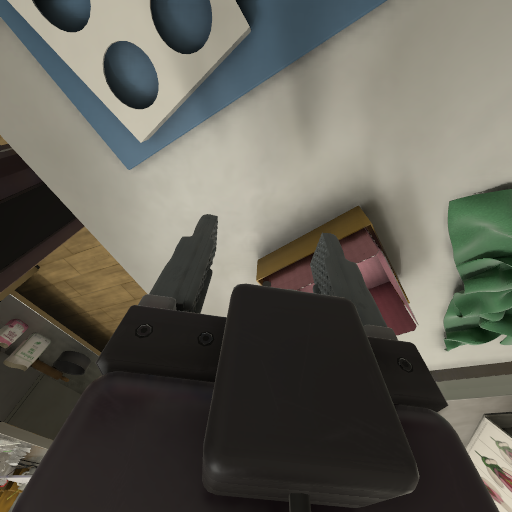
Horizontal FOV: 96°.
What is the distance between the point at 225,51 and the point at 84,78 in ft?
0.361

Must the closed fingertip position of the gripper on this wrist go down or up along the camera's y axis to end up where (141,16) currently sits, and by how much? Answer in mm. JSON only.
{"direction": "up", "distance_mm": 149}

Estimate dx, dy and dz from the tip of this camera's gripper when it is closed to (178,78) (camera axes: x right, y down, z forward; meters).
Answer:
(-0.066, -0.123, 0.013)

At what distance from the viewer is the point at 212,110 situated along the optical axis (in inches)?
7.76

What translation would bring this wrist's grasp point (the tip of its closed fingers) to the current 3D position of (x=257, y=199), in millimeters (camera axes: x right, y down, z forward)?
(-6, -52, 95)

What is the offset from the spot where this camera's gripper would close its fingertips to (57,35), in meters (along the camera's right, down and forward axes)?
(-0.146, -0.144, 0.002)

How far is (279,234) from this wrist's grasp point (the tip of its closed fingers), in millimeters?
124

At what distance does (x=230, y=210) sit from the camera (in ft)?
0.861

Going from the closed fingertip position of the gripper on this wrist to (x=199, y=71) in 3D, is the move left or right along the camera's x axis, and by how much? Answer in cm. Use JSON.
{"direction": "left", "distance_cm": 4.9}

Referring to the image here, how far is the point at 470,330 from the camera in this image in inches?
14.25

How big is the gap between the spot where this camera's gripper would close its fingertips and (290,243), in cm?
13.0

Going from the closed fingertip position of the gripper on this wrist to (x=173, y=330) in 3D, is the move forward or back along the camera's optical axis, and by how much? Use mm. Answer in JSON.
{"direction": "back", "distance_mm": 91}

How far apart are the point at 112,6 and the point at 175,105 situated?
0.204 feet

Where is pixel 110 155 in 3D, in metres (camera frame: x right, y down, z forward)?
(-0.148, -0.102, 0.231)

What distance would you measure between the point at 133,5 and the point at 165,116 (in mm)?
62

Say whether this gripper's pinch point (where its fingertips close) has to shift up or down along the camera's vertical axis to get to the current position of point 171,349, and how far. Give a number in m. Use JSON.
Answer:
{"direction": "down", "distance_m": 0.036}

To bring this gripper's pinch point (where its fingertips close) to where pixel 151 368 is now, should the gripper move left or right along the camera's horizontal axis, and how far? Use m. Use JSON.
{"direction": "left", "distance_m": 0.034}

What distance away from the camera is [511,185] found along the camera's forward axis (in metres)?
0.231

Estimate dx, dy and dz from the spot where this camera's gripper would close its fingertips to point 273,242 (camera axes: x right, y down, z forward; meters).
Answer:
(0.014, -0.007, 0.129)

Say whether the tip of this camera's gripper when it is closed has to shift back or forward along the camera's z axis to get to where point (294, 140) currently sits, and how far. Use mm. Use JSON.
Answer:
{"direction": "forward", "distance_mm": 58}
